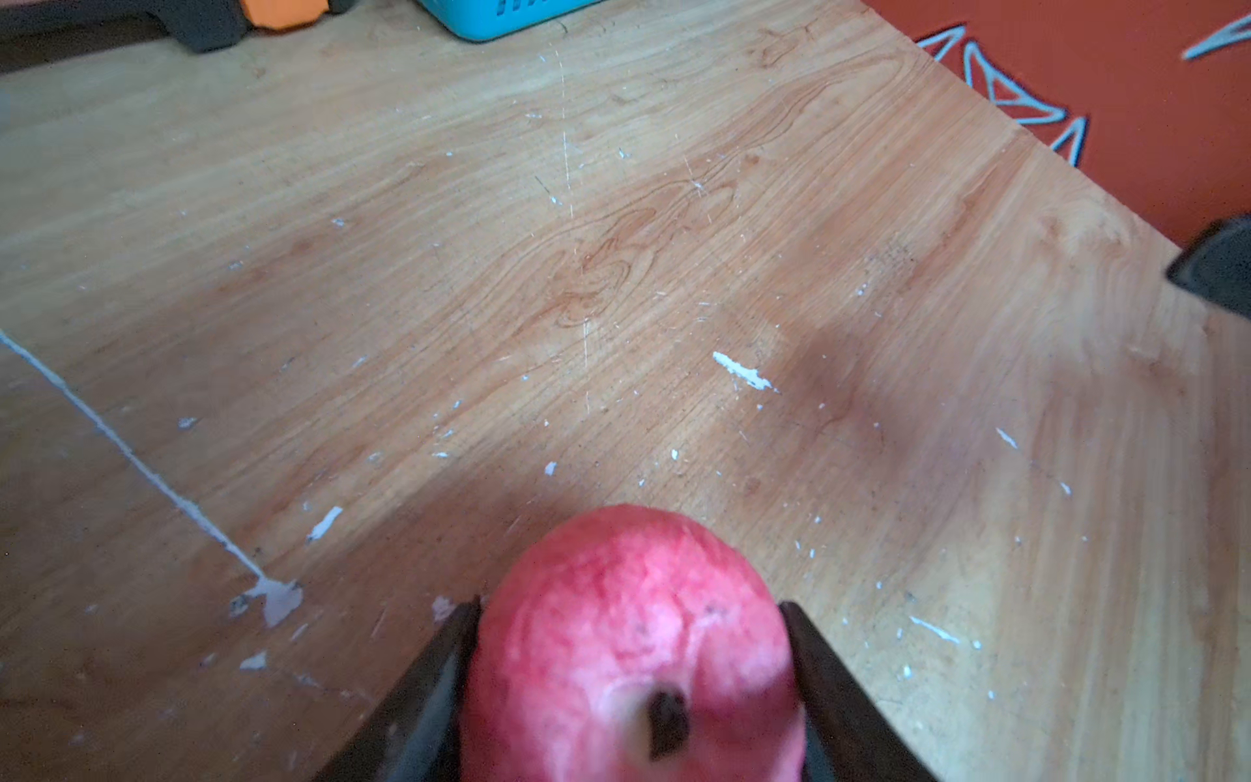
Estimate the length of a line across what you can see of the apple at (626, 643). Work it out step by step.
Actual size ≈ 5.6 cm
Edge pixels: (477, 643), (788, 643)
Size in pixels = 788 − 477 = 311 px
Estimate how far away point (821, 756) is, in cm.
7.8
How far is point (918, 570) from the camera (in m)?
0.173
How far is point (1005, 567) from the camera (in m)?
0.184
